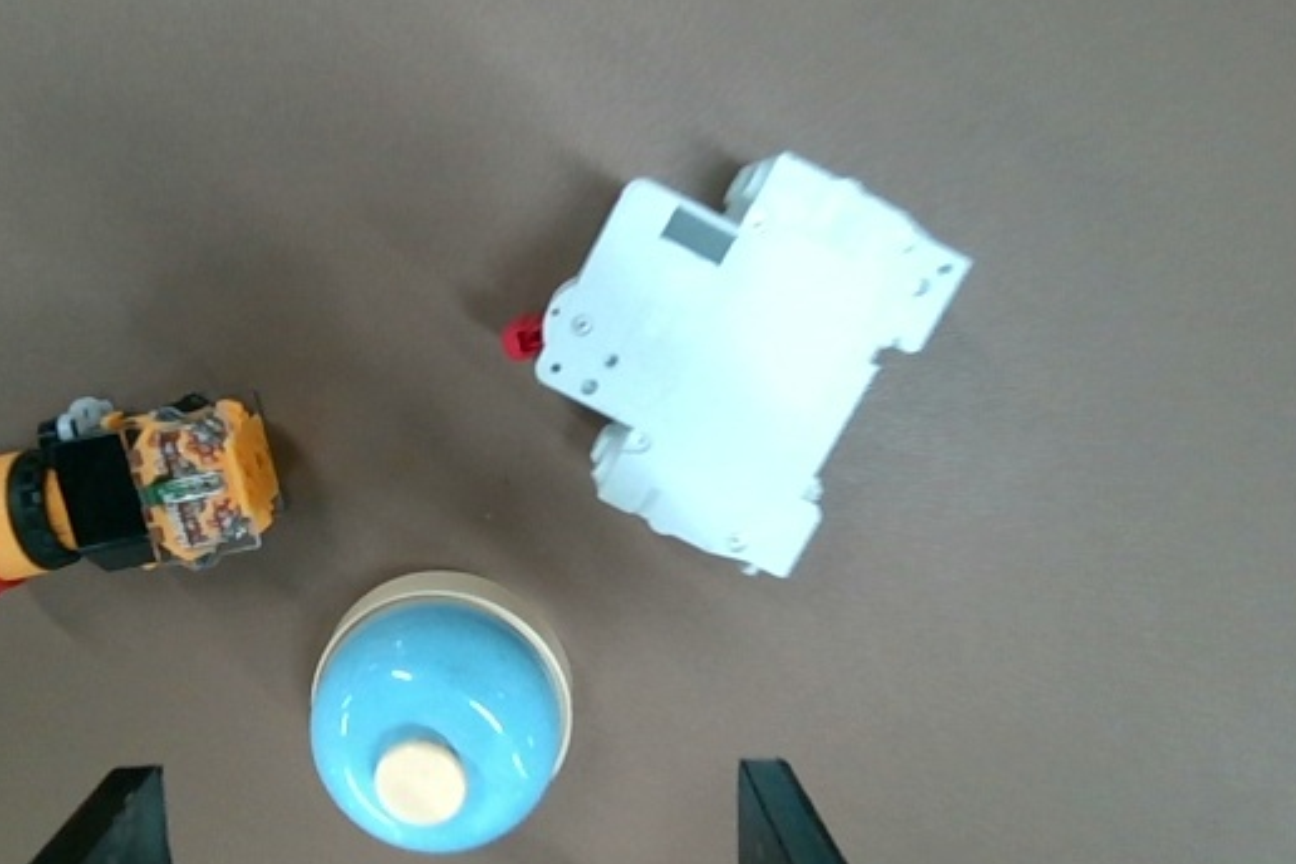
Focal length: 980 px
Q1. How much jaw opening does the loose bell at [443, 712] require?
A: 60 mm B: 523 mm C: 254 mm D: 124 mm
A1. A

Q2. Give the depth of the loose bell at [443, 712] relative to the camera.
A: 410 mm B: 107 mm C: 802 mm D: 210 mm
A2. D

